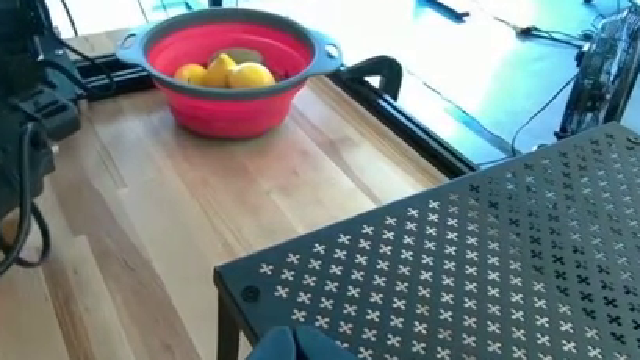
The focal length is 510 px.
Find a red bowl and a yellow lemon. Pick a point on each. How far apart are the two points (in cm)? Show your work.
Red bowl: at (226, 113), depth ~ 52.5 cm
Yellow lemon: at (249, 75), depth ~ 53.2 cm
Gap in the image plane ~ 4.8 cm
Depth gap = 53.2 - 52.5 = 0.7 cm
Total distance = sqrt(gap in the image plane**2 + depth gap**2) = sqrt(4.8**2 + 0.7**2) = 4.9 cm
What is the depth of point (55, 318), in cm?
40.5
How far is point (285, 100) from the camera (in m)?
0.541
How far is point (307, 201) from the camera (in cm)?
50.7
